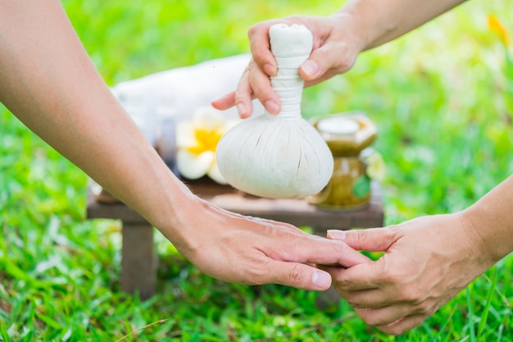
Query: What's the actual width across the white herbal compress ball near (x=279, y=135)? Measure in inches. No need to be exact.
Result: Approximately 4 in.
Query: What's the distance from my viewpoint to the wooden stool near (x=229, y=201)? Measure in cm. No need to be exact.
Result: Roughly 135 cm from the viewpoint.
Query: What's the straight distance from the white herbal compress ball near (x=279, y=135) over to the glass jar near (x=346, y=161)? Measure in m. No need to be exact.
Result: Estimated: 0.30 m.
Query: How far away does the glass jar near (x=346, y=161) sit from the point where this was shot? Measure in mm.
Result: The camera is 1366 mm from the glass jar near (x=346, y=161).
